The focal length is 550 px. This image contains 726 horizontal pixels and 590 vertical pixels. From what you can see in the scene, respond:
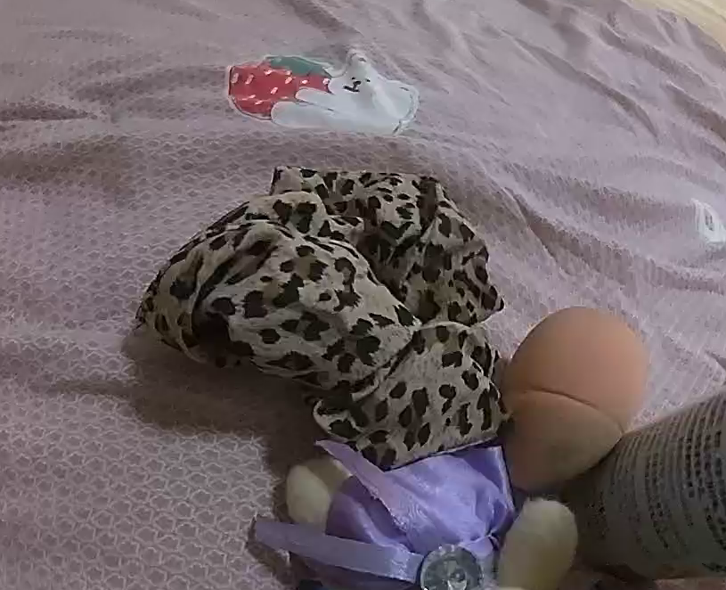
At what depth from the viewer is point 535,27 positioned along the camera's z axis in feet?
1.25

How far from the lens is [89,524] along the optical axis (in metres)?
0.11

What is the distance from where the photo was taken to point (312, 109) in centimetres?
23.2

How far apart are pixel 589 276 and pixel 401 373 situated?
4.30 inches

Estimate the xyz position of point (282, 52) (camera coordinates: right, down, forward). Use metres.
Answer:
(-0.046, -0.130, 0.268)

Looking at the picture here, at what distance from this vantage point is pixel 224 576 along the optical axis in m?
0.11

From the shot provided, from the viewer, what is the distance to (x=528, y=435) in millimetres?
133

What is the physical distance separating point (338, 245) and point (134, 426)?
6.9 cm

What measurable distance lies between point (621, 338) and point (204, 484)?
0.383ft

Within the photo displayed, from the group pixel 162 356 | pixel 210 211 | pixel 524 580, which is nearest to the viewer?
pixel 524 580

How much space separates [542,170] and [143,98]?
17.8 centimetres

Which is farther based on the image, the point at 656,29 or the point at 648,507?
the point at 656,29

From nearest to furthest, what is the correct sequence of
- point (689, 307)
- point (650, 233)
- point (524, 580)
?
point (524, 580), point (689, 307), point (650, 233)

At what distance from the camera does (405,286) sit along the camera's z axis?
0.14 meters

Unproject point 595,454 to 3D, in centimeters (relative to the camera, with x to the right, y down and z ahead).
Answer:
(6.1, 4.0, 12.9)

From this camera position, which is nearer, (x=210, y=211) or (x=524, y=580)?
(x=524, y=580)

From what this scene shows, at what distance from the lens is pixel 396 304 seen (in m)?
0.13

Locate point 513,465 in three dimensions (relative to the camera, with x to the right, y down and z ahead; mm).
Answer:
(40, 45, 136)

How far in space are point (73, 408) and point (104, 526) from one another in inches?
1.32

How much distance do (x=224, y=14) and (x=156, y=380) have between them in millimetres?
247

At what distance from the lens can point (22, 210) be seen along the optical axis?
169 mm

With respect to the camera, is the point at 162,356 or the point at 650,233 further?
the point at 650,233

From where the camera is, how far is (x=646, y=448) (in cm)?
12.1
